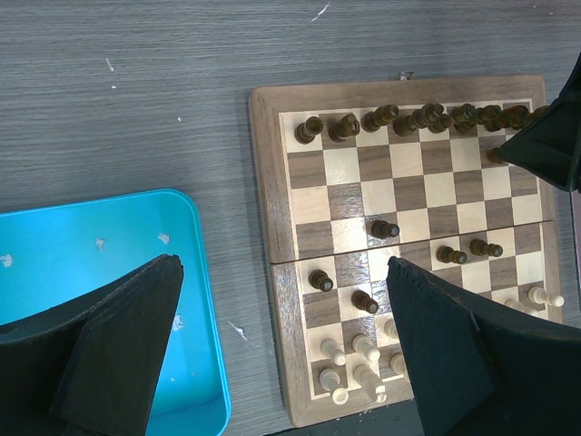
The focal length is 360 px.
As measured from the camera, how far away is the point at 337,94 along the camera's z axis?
29.9cm

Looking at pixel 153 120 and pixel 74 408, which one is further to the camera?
pixel 153 120

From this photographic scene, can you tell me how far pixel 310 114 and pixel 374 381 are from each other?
0.222m

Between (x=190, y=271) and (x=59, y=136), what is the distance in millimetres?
147

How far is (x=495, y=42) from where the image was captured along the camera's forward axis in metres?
0.359

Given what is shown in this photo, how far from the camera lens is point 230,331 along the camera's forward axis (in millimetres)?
310

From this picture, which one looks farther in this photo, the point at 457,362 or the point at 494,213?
the point at 494,213

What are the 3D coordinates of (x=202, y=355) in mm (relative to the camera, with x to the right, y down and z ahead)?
(-76, 116, 304)

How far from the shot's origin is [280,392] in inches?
12.67

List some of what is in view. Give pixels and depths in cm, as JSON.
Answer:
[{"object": "blue tray", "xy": [90, 245], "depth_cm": 28.1}]

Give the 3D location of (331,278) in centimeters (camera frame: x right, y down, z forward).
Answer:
(3.4, 4.9, 30.2)

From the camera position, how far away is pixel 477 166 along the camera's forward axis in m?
0.330

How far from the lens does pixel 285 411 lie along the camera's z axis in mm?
324

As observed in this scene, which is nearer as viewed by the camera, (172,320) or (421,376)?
(421,376)

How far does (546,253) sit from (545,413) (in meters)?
0.354

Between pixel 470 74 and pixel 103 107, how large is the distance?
34.3cm

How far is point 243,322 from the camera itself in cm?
31.2

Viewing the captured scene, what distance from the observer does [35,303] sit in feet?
0.895
